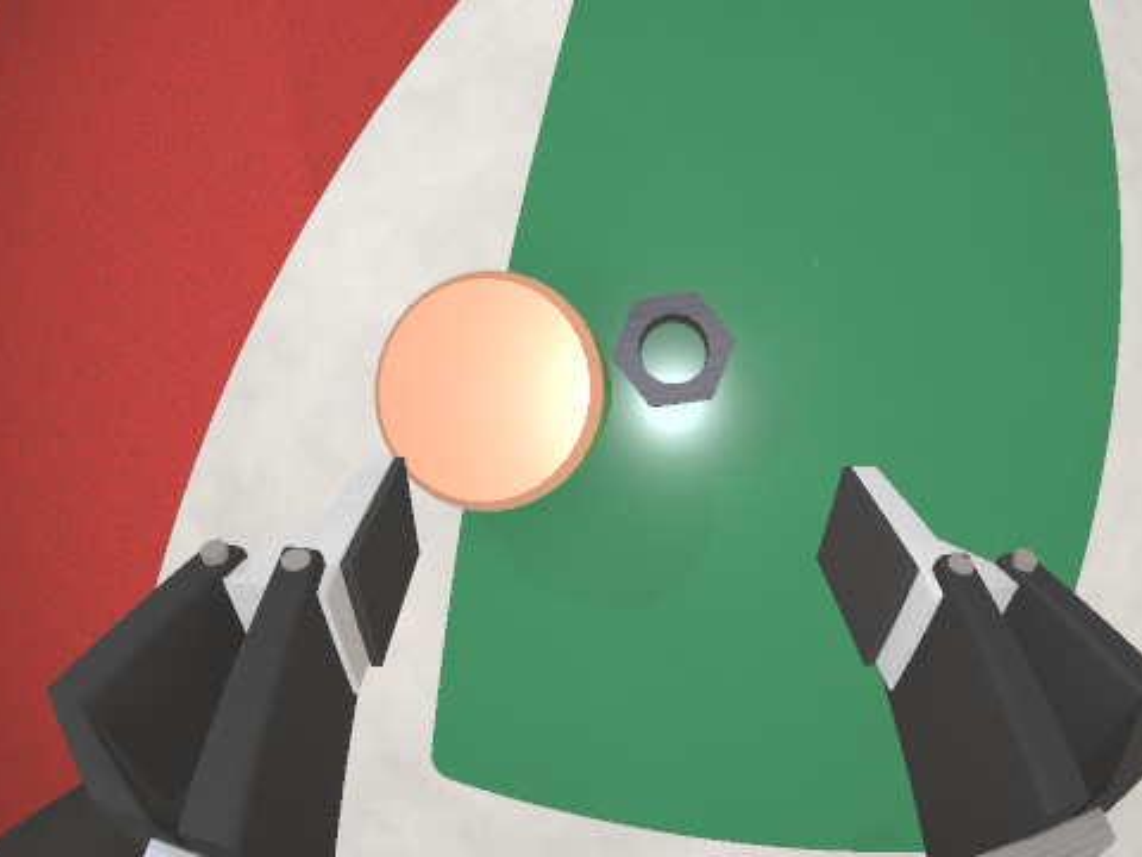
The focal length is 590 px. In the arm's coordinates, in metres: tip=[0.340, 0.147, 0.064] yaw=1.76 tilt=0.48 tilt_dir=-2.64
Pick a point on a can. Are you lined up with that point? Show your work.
Can: at (491, 391)
Going straight down, the gripper lands at: (649, 465)
Gap right in the image ≈ -0.052 m
Gap up in the image ≈ 0.026 m
Image right, in the arm's axes = (cos(yaw), sin(yaw)) = (cos(1.76), sin(1.76)) = (-0.188, 0.982)
Image up, in the arm's axes = (-sin(yaw), cos(yaw)) = (-0.982, -0.188)
Move = gap right * image right + gap up * image up = -0.052 * (-0.188, 0.982) + 0.026 * (-0.982, -0.188) = (-0.016, -0.056) m
New position = tip + move = (0.340, 0.147) + (-0.016, -0.056) = (0.324, 0.091) m
Distance to move = sqrt((-0.016)^2 + (-0.056)^2) = 0.058 m
Lined up (within 0.02 m)? 0.058 >= 0.02, so no
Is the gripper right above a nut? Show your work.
Nut: at (674, 308)
Going straight down, the gripper lands at: (649, 465)
Gap right in the image ≈ 0.009 m
Gap up in the image ≈ 0.057 m
Image right, in the arm's axes = (cos(yaw), sin(yaw)) = (cos(1.76), sin(1.76)) = (-0.188, 0.982)
Image up, in the arm's axes = (-sin(yaw), cos(yaw)) = (-0.982, -0.188)
Move = gap right * image right + gap up * image up = 0.009 * (-0.188, 0.982) + 0.057 * (-0.982, -0.188) = (-0.058, -0.002) m
New position = tip + move = (0.340, 0.147) + (-0.058, -0.002) = (0.282, 0.145) m
Distance to move = sqrt((-0.058)^2 + (-0.002)^2) = 0.058 m
Lined up (within 0.02 m)? 0.058 >= 0.02, so no
